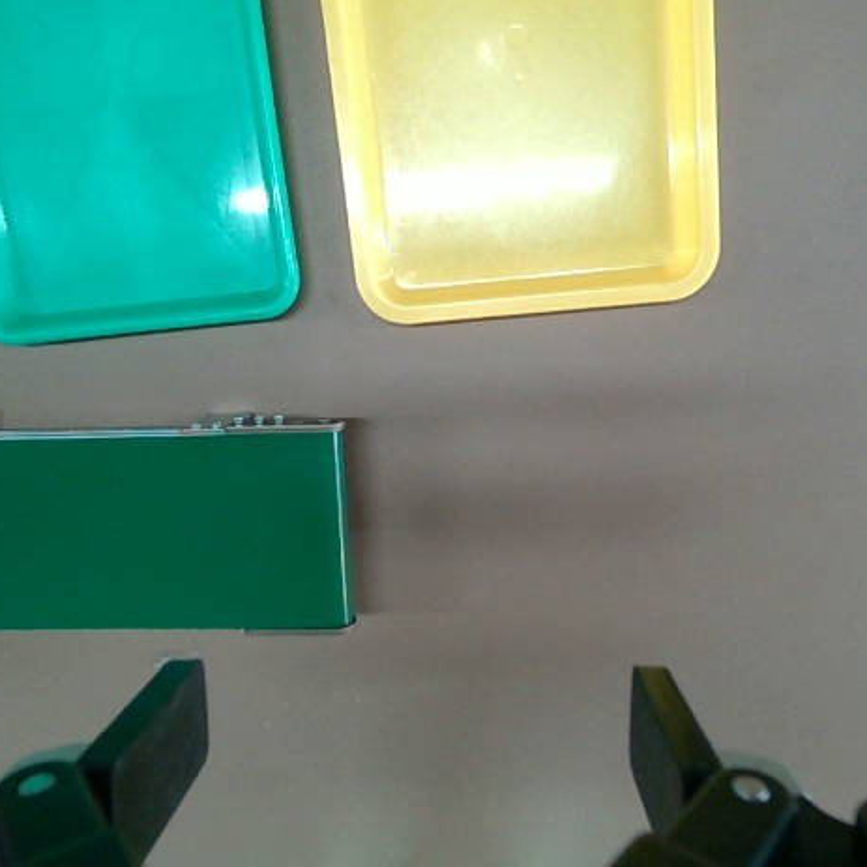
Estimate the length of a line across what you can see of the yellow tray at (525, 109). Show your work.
Real span ≈ 26.5 cm
Edges: (341, 146), (713, 135)
Span in the image = sqrt((713 - 341)^2 + (146 - 135)^2) = 372 px
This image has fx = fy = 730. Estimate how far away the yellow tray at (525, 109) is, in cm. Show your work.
Distance = focal length * real span / span in the image = 730 * 26.5 / 372 = 52.0 cm
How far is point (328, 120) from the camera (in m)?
0.531
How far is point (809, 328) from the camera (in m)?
0.555
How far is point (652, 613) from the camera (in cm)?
60.5
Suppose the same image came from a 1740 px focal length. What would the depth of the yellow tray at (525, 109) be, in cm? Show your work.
Distance = focal length * real span / span in the image = 1740 * 26.5 / 372 = 124.0 cm
